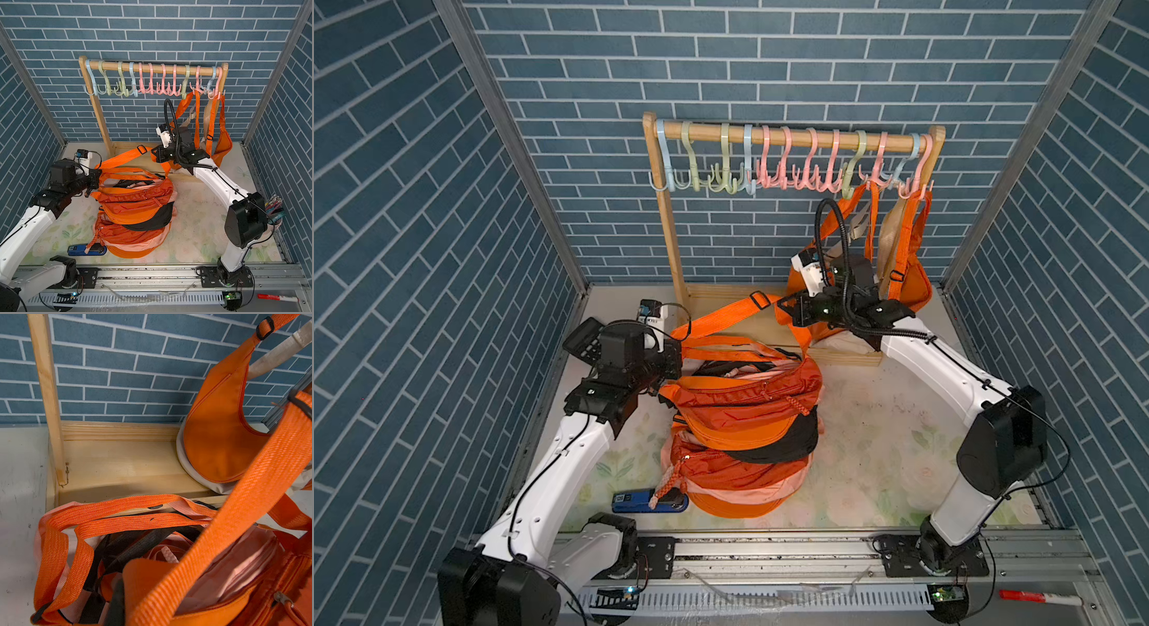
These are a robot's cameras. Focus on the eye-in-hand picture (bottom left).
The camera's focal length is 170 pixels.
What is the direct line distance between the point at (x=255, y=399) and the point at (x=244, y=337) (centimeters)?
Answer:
around 25.4 centimeters
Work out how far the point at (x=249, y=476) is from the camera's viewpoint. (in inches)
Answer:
around 4.0 inches
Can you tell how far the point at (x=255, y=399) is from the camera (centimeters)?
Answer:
around 70.4 centimeters
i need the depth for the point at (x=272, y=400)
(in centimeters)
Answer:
around 74.2 centimeters
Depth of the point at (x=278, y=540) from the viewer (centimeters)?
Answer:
around 29.4 centimeters
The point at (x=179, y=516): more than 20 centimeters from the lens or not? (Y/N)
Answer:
Y
